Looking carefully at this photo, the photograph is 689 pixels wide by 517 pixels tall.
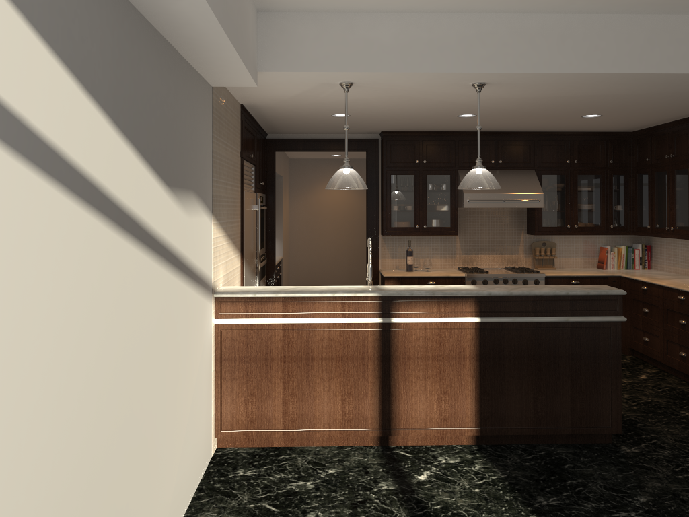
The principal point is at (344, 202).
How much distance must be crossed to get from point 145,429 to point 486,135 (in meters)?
5.56

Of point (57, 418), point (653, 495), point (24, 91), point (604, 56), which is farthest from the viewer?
point (604, 56)

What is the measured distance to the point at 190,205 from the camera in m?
3.38

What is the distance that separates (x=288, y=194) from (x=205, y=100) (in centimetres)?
678

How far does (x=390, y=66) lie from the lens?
4045 mm

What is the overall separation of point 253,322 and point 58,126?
2.55 meters

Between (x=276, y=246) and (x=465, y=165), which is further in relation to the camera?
(x=276, y=246)

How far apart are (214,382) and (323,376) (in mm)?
745

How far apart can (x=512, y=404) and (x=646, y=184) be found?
3.98m

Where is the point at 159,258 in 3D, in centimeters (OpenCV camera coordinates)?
(-86, 26, 276)

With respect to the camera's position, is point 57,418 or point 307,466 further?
point 307,466

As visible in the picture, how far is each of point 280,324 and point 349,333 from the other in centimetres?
48

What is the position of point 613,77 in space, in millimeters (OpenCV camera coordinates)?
(1909, -884, 4219)

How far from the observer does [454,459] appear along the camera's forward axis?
3941 millimetres

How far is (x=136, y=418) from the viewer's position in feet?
8.02

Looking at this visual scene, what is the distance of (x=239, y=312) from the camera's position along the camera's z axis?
4.09 m

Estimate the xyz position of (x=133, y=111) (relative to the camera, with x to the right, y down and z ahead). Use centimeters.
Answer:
(-86, -37, 241)

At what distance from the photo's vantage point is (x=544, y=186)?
7.18 meters

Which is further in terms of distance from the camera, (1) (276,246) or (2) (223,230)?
(1) (276,246)

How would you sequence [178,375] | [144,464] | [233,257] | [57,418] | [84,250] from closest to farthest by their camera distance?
1. [57,418]
2. [84,250]
3. [144,464]
4. [178,375]
5. [233,257]

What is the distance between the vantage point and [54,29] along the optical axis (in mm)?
1721

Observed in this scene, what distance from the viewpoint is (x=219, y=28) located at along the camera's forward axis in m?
2.72

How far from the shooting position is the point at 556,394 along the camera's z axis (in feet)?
13.6
